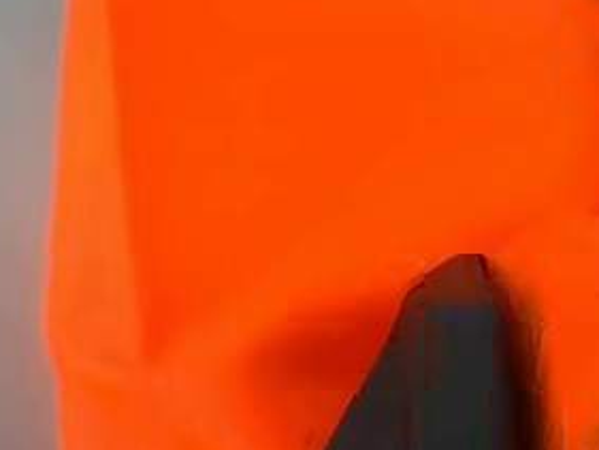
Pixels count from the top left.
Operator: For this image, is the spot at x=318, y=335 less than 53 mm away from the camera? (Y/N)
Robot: N
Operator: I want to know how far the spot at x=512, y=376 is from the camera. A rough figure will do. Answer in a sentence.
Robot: The spot at x=512, y=376 appears at a camera distance of 67 mm.
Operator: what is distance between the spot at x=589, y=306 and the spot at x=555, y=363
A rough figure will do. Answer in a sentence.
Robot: The straight-line distance between the spot at x=589, y=306 and the spot at x=555, y=363 is 7 mm.
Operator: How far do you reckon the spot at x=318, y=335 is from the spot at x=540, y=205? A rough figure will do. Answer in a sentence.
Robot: A string stretched from the spot at x=318, y=335 to the spot at x=540, y=205 would measure 32 mm.
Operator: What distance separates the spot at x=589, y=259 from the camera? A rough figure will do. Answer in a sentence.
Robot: Measured from the camera, the spot at x=589, y=259 is 76 mm away.
